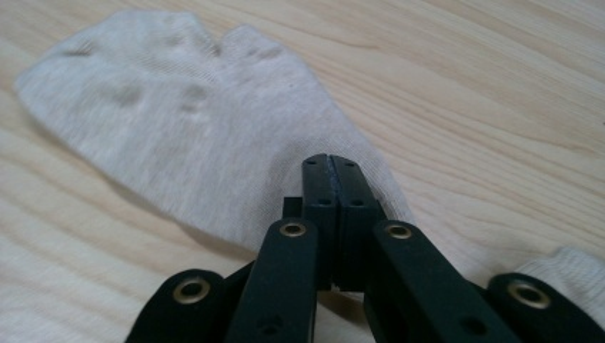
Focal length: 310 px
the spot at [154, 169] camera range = 9 cm.
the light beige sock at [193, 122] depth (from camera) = 10 cm.
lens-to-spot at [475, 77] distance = 16 cm.
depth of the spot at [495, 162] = 13 cm.
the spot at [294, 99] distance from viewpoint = 12 cm.
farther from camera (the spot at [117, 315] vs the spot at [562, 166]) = The spot at [562, 166].
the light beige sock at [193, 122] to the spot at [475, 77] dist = 14 cm.
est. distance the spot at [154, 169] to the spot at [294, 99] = 6 cm.
